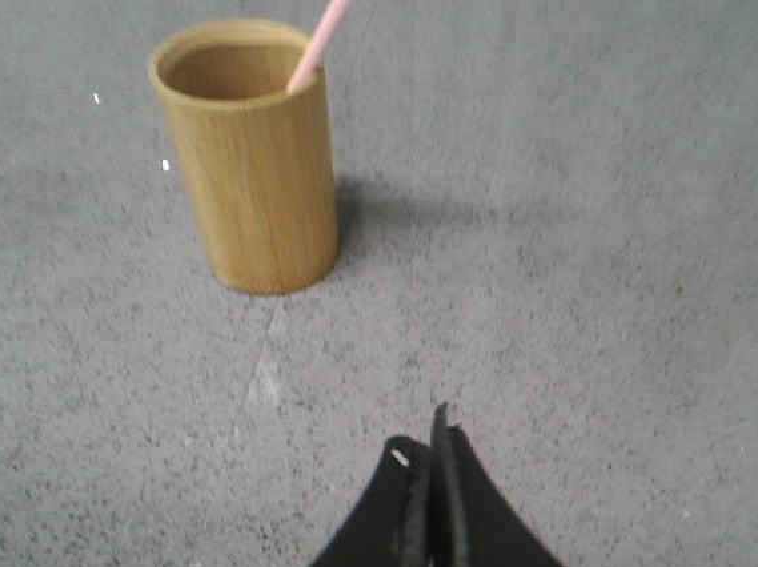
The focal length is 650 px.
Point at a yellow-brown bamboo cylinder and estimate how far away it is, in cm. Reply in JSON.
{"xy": [252, 143], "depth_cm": 30.6}
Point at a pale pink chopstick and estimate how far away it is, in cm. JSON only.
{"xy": [317, 49], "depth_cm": 29.9}
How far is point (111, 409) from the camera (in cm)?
33.8
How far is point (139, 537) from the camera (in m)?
0.297
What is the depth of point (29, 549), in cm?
29.2
